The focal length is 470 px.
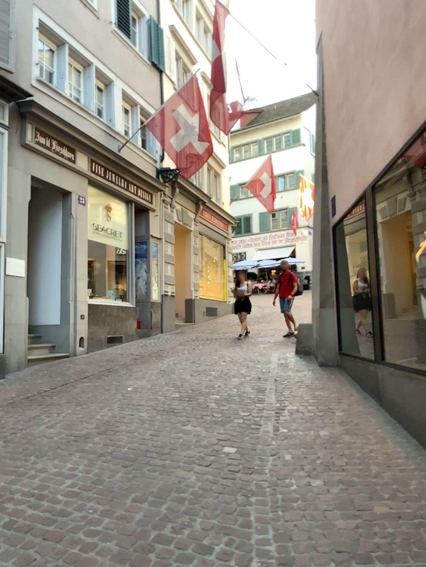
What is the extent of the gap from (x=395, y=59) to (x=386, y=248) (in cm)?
173

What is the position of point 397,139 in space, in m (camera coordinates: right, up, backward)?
(1.57, 1.17, -3.98)

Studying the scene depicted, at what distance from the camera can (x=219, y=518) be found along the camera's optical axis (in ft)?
8.52

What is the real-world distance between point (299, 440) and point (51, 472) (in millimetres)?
1881

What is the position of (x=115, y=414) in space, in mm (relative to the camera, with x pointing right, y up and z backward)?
(-913, -1294, -4434)

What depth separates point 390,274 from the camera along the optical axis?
15.4ft

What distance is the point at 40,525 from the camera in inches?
96.9

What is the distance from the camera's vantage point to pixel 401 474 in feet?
10.2

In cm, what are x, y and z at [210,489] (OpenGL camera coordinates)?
(-1, -133, -293)

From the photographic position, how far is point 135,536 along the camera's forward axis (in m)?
2.41

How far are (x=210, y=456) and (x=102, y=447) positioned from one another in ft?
2.75

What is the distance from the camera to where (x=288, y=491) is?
290 cm

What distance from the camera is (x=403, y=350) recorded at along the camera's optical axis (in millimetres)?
4371

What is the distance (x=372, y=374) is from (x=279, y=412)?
109cm

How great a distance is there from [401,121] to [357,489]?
2898 mm

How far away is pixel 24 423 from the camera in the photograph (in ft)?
13.6

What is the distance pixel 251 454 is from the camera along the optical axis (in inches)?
138
